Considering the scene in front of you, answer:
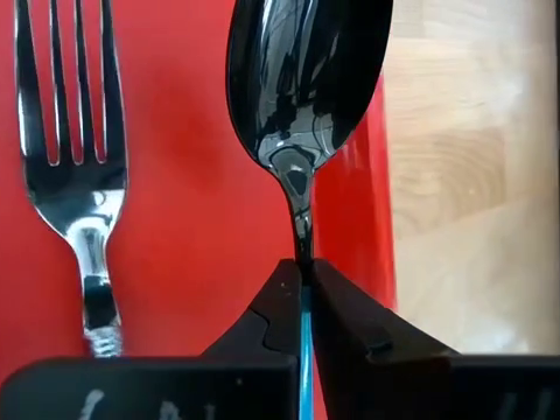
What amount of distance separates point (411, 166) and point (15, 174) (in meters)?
0.16

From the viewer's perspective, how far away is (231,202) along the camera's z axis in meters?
0.13

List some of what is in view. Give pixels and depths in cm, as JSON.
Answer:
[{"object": "spoon", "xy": [303, 82], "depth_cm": 9.2}, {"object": "fork", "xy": [77, 175], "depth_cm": 9.9}]

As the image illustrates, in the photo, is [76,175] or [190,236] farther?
[190,236]

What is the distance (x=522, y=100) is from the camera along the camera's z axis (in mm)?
232

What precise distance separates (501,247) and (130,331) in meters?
0.21

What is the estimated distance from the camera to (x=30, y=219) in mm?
99

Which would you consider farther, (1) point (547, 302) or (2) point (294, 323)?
(1) point (547, 302)

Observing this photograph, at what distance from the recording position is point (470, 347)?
0.22m

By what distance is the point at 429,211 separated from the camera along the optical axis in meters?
0.19

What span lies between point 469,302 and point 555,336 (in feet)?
0.37

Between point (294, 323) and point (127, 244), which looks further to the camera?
point (127, 244)

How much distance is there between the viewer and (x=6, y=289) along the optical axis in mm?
97

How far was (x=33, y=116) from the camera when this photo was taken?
9.2cm

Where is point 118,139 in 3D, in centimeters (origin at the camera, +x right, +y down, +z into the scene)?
(-4.5, -2.0, 10.4)

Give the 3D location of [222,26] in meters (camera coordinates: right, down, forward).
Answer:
(-0.020, -0.062, 0.128)

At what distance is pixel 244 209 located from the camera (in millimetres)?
135

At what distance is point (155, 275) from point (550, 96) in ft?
0.88
